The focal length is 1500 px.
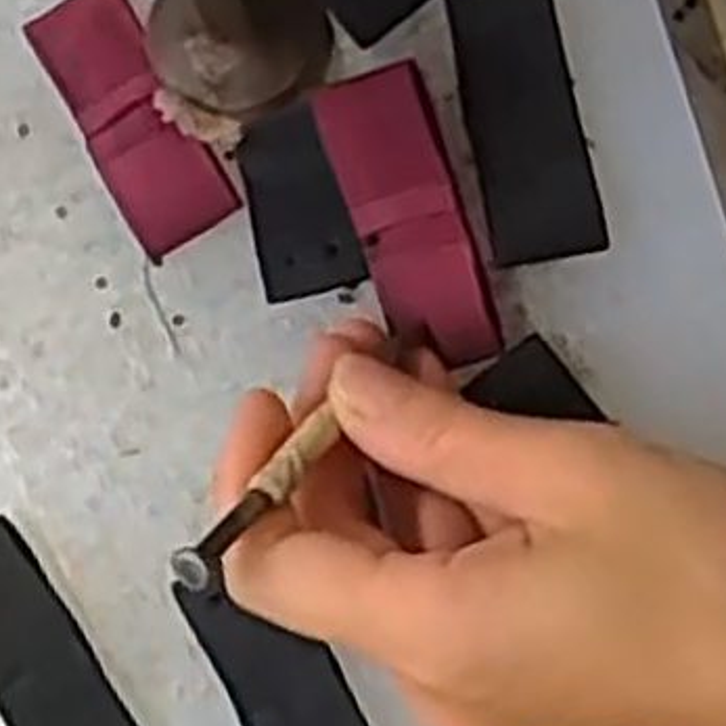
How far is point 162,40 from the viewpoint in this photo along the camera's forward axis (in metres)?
0.29

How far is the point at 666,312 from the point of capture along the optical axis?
1.110 ft

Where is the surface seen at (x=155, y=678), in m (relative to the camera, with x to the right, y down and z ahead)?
(-0.047, 0.071, 0.346)

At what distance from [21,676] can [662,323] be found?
165mm

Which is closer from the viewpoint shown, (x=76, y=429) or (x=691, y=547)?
(x=691, y=547)

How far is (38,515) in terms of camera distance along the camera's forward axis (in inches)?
13.90

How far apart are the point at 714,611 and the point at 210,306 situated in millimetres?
146

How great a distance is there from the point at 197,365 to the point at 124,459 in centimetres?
2.8

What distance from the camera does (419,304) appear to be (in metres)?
0.34

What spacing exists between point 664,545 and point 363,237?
0.11m

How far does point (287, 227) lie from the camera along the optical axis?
348mm

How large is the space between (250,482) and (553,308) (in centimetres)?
9.1

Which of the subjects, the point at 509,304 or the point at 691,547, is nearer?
the point at 691,547

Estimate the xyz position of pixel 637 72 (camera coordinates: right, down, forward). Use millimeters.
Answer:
(64, -68, 346)

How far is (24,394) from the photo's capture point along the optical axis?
1.172 feet

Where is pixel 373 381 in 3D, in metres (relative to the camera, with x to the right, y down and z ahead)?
(0.002, 0.004, 0.304)

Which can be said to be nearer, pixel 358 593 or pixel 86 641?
pixel 358 593

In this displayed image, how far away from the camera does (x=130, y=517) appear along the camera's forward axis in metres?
0.35

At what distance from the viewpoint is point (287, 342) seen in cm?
34.9

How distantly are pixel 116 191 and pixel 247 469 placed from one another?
0.09 meters

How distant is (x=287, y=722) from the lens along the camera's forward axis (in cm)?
33.6
